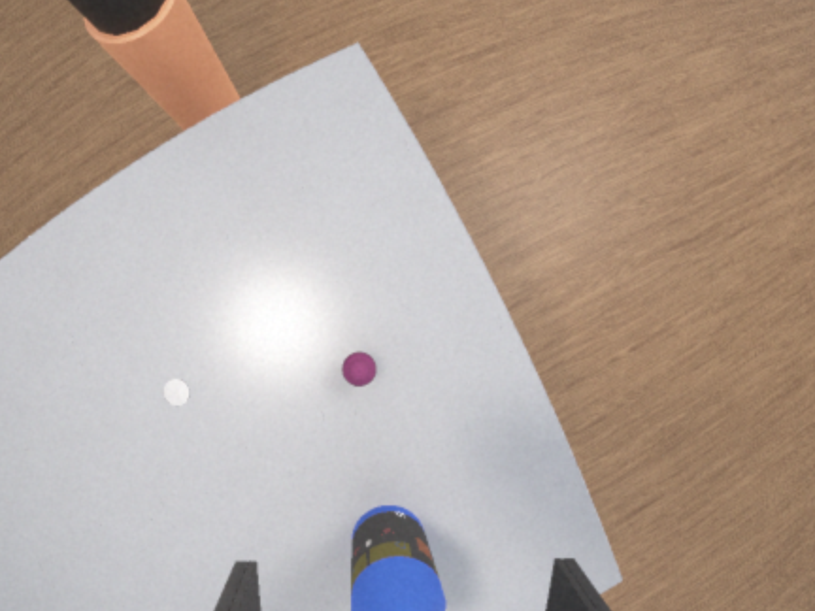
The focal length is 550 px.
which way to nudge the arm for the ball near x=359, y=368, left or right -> left
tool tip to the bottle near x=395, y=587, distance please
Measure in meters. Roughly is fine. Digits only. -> 0.22
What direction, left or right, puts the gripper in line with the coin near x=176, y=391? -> left
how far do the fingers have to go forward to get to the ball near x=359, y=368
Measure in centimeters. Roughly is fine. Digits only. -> 30
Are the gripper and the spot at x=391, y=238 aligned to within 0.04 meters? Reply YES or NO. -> NO
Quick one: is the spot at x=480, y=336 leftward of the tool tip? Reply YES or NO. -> NO
